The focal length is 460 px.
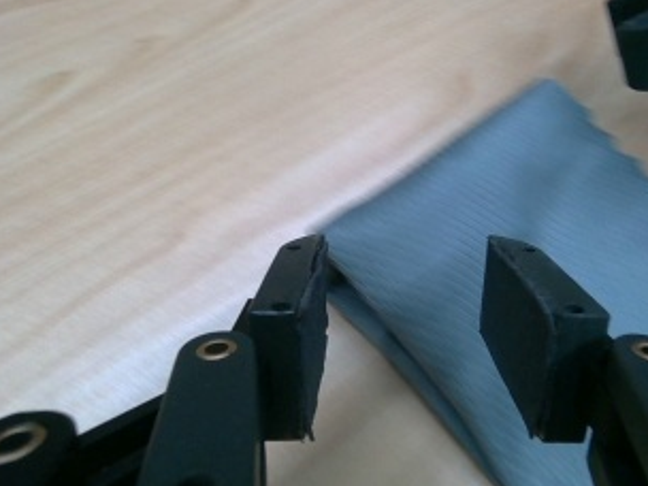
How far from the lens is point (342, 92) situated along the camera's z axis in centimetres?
19.0

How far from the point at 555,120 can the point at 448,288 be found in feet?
0.295

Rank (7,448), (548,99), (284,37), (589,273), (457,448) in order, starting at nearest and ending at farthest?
(7,448) < (457,448) < (589,273) < (548,99) < (284,37)

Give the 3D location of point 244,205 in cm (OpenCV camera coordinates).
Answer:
(-2.7, -1.3, 16.4)

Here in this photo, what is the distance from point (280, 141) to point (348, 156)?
0.027m

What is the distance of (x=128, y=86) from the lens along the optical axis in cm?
19.2

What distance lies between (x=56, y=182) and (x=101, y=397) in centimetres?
8.0

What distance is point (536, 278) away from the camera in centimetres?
7.6

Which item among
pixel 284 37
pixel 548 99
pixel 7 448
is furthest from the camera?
pixel 284 37

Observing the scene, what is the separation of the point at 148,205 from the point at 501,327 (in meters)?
0.126

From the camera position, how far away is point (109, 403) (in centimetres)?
13.2

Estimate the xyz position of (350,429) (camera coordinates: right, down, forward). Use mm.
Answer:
(8, 52, 127)

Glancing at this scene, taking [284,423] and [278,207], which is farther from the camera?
[278,207]

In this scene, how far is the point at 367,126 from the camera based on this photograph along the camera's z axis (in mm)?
181

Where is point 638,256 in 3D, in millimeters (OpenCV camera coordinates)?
(106, 5, 147)

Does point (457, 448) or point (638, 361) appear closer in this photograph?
point (638, 361)

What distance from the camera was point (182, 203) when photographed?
6.47 inches

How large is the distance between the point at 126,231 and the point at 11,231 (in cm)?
3.7

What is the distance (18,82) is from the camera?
0.194m

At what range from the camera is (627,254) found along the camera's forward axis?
14.7 cm

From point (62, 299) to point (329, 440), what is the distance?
92 mm

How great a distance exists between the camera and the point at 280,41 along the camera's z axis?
0.206m

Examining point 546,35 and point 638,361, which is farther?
point 546,35
